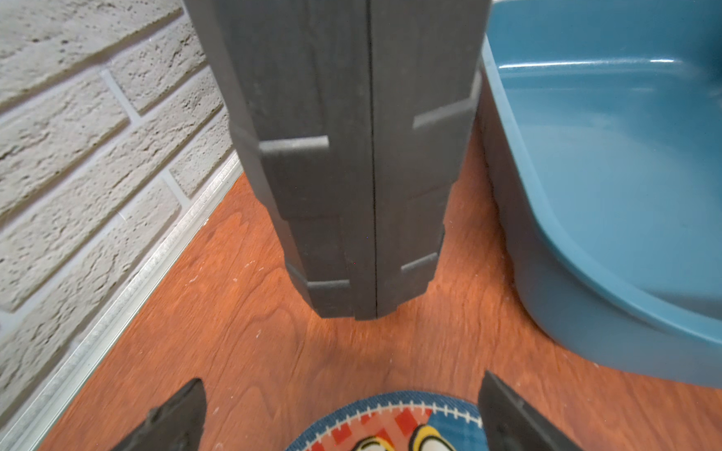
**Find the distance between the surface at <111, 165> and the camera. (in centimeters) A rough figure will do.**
21

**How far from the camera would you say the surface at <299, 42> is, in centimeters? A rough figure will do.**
5

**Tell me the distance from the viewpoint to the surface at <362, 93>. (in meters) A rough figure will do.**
0.06

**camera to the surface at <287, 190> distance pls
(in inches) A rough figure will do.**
3

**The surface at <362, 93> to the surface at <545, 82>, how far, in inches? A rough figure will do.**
14

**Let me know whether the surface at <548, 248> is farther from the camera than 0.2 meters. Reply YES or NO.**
NO

